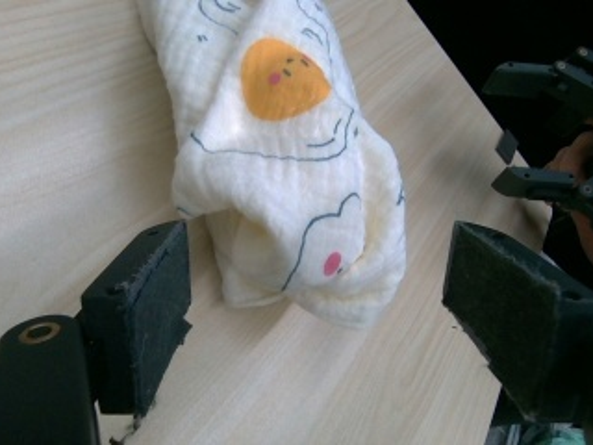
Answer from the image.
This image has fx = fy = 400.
1. How distant is the spot at (428, 65) from the spot at (197, 336)?
A: 15.4 cm
B: 33.4 cm
B
2. Which has the lower depth value, the spot at (391, 232) or the spot at (197, 336)?
A: the spot at (197, 336)
B: the spot at (391, 232)
B
3. What distance separates the spot at (69, 269) from the camera?
A: 30.9 cm
B: 122.8 cm
C: 61.6 cm
D: 15.5 cm
D
4. Depth to the spot at (441, 151), please.
A: 15.9 cm
B: 34.4 cm
B
5. Let me know the depth of the spot at (428, 65).
A: 38.4 cm
B: 24.1 cm
A
6. Quick one: depth of the spot at (191, 130)?
A: 14.5 cm
B: 9.3 cm
A
7. In this picture, how far from the camera is the spot at (199, 89)?
A: 8.5 cm
B: 5.0 cm
C: 14.6 cm
C
